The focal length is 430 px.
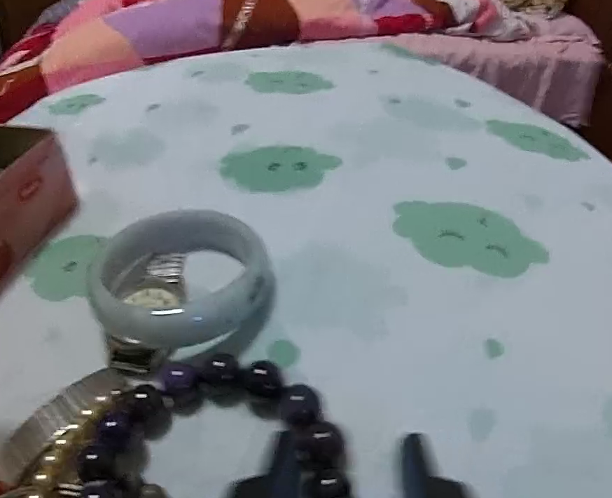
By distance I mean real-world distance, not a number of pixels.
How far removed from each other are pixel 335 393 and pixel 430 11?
3.891 ft

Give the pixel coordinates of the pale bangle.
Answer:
(182, 279)

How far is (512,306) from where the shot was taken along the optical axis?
0.152 metres

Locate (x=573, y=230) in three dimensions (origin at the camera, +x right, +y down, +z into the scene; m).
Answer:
(0.129, -0.015, 0.181)

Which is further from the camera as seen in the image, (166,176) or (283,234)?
(166,176)

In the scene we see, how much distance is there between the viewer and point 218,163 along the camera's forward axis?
0.781ft

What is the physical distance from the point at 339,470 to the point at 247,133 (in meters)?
0.209

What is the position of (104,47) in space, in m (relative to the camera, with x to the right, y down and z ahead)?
(-0.414, -0.435, 0.752)

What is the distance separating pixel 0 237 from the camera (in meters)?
0.178

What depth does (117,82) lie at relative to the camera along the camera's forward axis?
14.14 inches

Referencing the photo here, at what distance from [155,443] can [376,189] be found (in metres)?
0.151

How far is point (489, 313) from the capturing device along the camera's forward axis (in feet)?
0.493

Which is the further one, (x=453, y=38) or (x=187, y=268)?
(x=453, y=38)

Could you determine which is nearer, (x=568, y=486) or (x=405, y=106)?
(x=568, y=486)

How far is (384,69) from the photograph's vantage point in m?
0.327

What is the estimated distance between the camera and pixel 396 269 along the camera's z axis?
6.70 inches

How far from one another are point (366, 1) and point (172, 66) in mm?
830

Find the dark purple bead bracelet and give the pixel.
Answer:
[245,449]

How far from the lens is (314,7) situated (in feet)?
3.013
